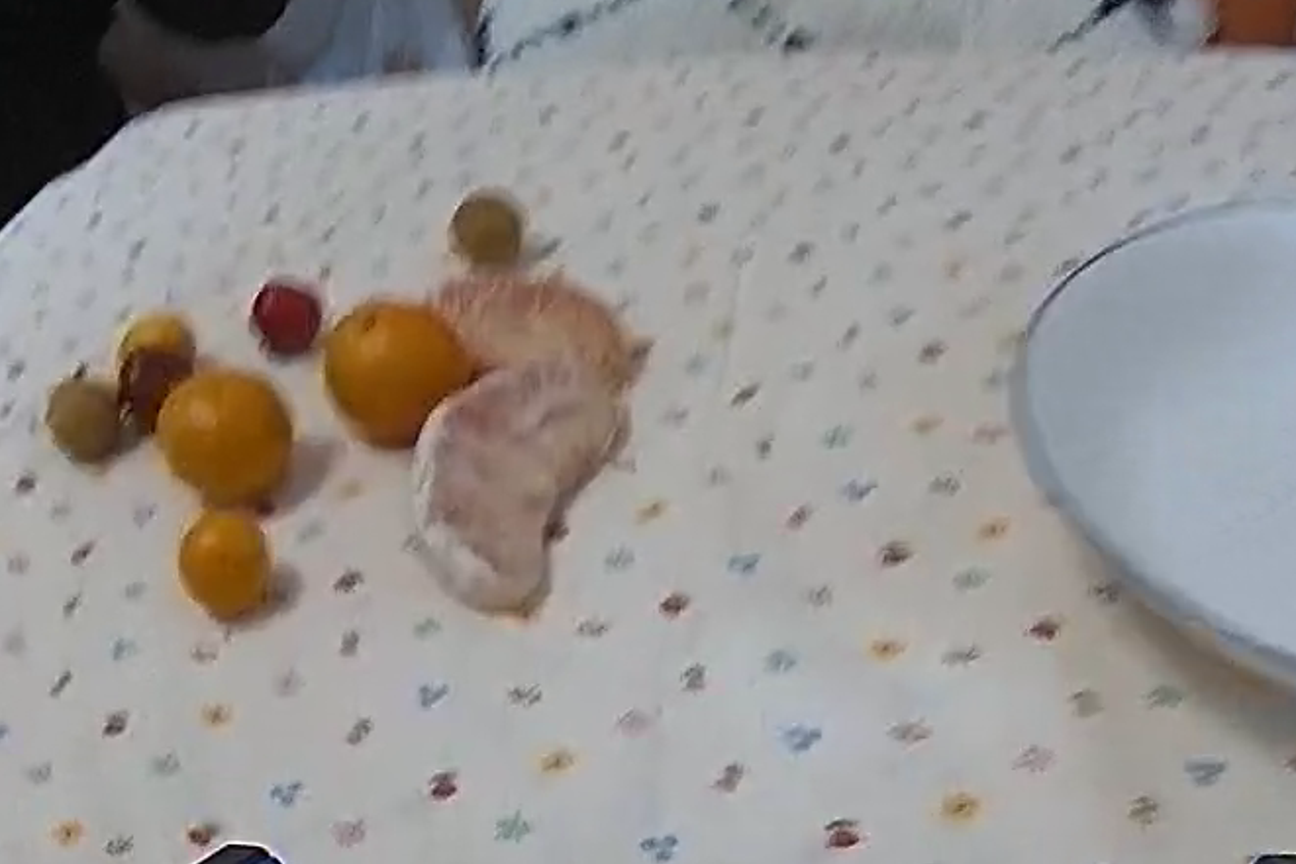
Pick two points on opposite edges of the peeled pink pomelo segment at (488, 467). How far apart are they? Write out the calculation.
Actual size ~ 4.3 cm
Edges: (420, 434), (564, 505)
Size in the image = sqrt((564 - 420)**2 + (505 - 434)**2) = 161 px
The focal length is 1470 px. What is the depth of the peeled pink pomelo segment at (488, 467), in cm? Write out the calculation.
Depth = focal length * actual size / size in the image = 1470 * 4.3 / 161 = 39.3 cm
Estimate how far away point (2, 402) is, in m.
0.464
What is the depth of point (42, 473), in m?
0.429
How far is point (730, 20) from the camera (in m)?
0.849
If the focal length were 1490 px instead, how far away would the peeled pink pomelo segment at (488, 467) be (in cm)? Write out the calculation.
Depth = focal length * actual size / size in the image = 1490 * 4.3 / 161 = 39.8 cm
